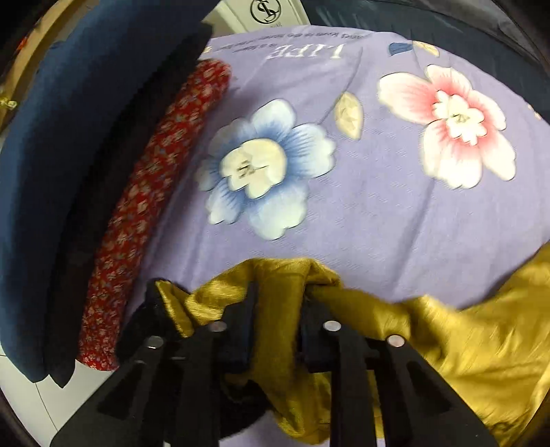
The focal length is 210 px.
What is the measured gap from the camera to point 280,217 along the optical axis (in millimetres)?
188

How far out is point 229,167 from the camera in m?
0.220

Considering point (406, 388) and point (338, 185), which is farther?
point (338, 185)

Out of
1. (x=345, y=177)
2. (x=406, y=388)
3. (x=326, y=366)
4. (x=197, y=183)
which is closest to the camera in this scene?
(x=406, y=388)

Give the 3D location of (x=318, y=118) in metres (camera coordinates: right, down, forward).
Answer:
(0.043, -0.113, 0.190)

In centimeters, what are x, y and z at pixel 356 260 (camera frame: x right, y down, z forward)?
(6.3, 2.2, 15.7)

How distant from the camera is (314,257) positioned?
17.2cm

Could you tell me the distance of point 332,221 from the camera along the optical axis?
170 mm

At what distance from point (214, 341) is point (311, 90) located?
9.68 inches

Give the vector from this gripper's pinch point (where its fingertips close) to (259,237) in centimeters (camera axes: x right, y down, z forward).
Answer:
(-1.5, -2.9, 6.4)

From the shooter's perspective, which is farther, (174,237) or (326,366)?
(174,237)

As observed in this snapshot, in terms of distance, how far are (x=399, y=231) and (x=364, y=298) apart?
6.8 centimetres

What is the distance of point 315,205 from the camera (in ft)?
0.582

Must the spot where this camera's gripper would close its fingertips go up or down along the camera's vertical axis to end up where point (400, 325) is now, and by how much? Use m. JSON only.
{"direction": "down", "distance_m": 0.025}

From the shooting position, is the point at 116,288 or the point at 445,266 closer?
the point at 445,266

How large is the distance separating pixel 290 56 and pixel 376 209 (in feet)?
0.802

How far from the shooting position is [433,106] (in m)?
0.144

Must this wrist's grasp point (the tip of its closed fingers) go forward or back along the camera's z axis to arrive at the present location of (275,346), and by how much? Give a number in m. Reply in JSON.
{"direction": "back", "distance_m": 0.044}

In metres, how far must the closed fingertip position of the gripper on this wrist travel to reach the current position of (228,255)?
0.086

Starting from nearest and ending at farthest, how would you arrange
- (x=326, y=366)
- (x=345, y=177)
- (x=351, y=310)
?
(x=326, y=366), (x=351, y=310), (x=345, y=177)

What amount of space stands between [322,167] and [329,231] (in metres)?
0.058

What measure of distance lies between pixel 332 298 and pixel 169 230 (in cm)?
20.9

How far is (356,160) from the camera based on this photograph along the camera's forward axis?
0.170 m

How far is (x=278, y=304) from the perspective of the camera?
99 millimetres

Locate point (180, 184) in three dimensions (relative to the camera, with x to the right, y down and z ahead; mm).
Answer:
(-120, -60, 246)

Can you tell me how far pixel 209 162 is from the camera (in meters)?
0.233

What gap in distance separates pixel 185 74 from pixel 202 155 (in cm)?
10.6
